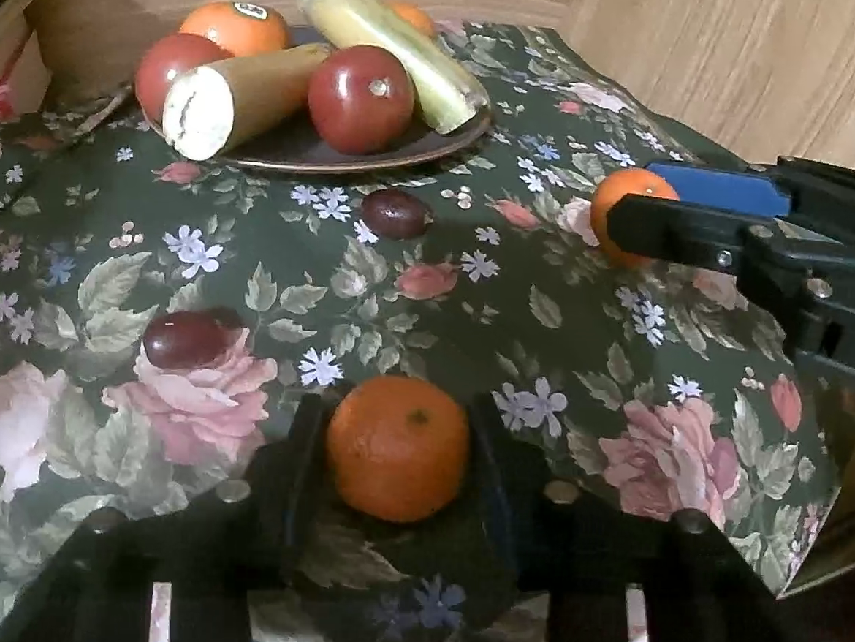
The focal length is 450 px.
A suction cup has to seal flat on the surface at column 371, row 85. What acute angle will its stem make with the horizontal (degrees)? 40 deg
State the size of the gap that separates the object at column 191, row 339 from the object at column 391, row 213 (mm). 72 millimetres
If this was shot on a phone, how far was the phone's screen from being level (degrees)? 39 deg
